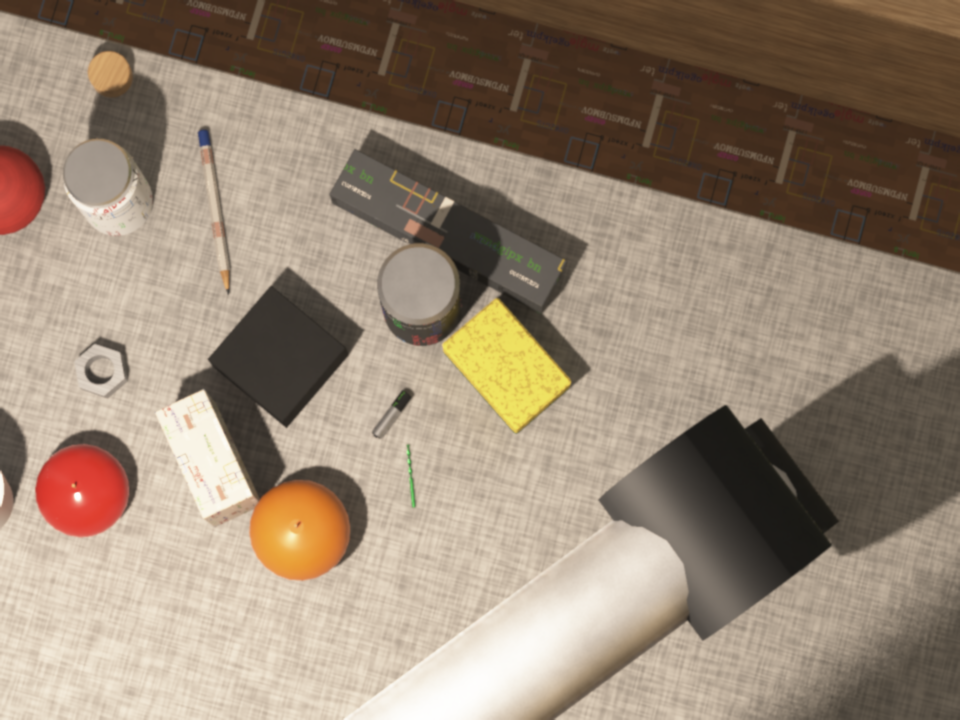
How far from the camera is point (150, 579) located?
212.3 centimetres

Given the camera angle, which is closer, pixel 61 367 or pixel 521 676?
pixel 521 676

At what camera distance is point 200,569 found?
2124 millimetres

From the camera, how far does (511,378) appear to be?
6.915 ft

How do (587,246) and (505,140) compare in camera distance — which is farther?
(505,140)

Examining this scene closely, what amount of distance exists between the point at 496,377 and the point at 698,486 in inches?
27.58

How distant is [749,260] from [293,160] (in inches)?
15.56

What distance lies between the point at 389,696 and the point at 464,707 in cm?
4.7

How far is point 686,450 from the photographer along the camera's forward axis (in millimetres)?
1421

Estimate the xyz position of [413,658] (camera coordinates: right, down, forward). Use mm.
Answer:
(-55, 246, 2113)

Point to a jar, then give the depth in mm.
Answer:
(107, 187), 2048 mm

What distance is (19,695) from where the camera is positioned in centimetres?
210.9

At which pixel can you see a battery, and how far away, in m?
[391,414], 2.131 m

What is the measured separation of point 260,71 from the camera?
3.05 metres

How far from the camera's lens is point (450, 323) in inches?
82.54

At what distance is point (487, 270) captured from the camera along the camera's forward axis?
2.12 m

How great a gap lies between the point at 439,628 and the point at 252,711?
168 millimetres

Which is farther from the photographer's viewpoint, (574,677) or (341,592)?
(341,592)

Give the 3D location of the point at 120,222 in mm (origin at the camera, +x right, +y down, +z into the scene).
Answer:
(-296, -113, 2111)
